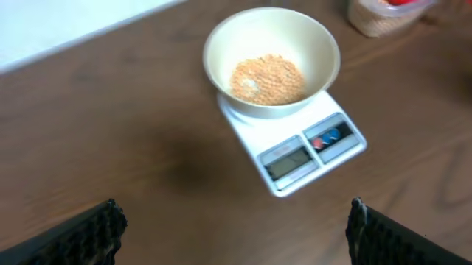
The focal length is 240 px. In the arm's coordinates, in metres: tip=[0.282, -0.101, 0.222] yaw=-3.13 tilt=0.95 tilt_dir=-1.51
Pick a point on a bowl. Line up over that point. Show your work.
Bowl: at (262, 32)
Going straight down, the gripper lands at: (247, 246)
Error right in the image ~ 0.027 m
Error up in the image ~ 0.289 m
Image right, in the arm's axes = (cos(yaw), sin(yaw)) = (cos(-3.13), sin(-3.13)) = (-1.000, -0.012)
Image up, in the arm's axes = (-sin(yaw), cos(yaw)) = (0.012, -1.000)
Move = error right * image right + error up * image up = 0.027 * (-1.000, -0.012) + 0.289 * (0.012, -1.000) = (-0.024, -0.289) m
Target = tip + move = (0.282, -0.101) + (-0.024, -0.289) = (0.258, -0.390) m
Distance to move = sqrt((-0.024)**2 + (-0.289)**2) = 0.290 m
Lined up to begin with (within 0.02 m)? 0.290 >= 0.02, so no
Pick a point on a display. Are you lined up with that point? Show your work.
Display: at (296, 159)
Going straight down, the gripper lands at: (247, 246)
Error right in the image ~ 0.067 m
Error up in the image ~ 0.107 m
Image right, in the arm's axes = (cos(yaw), sin(yaw)) = (cos(-3.13), sin(-3.13)) = (-1.000, -0.012)
Image up, in the arm's axes = (-sin(yaw), cos(yaw)) = (0.012, -1.000)
Move = error right * image right + error up * image up = 0.067 * (-1.000, -0.012) + 0.107 * (0.012, -1.000) = (-0.066, -0.108) m
Target = tip + move = (0.282, -0.101) + (-0.066, -0.108) = (0.216, -0.209) m
Distance to move = sqrt((-0.066)**2 + (-0.108)**2) = 0.127 m
Lined up (within 0.02 m)? 0.127 >= 0.02, so no
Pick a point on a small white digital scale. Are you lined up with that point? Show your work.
Small white digital scale: at (302, 143)
Going straight down, the gripper lands at: (247, 246)
Error right in the image ~ 0.079 m
Error up in the image ~ 0.129 m
Image right, in the arm's axes = (cos(yaw), sin(yaw)) = (cos(-3.13), sin(-3.13)) = (-1.000, -0.012)
Image up, in the arm's axes = (-sin(yaw), cos(yaw)) = (0.012, -1.000)
Move = error right * image right + error up * image up = 0.079 * (-1.000, -0.012) + 0.129 * (0.012, -1.000) = (-0.077, -0.130) m
Target = tip + move = (0.282, -0.101) + (-0.077, -0.130) = (0.205, -0.231) m
Distance to move = sqrt((-0.077)**2 + (-0.130)**2) = 0.151 m
Lined up (within 0.02 m)? 0.151 >= 0.02, so no
